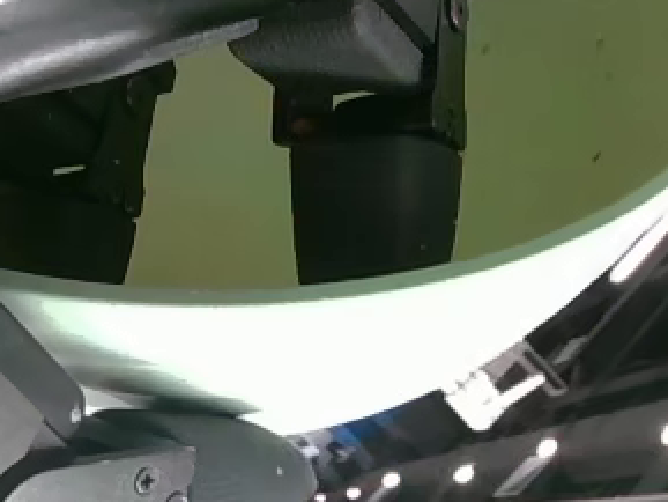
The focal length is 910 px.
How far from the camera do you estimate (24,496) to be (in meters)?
0.091

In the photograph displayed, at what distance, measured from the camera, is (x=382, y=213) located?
5.33 inches

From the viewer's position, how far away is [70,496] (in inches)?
3.75

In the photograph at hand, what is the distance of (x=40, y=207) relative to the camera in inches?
5.44

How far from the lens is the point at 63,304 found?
0.099 m

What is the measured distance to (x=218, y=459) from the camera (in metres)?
0.115

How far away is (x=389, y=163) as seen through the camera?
0.136m

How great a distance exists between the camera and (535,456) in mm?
5751

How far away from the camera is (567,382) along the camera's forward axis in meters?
5.953
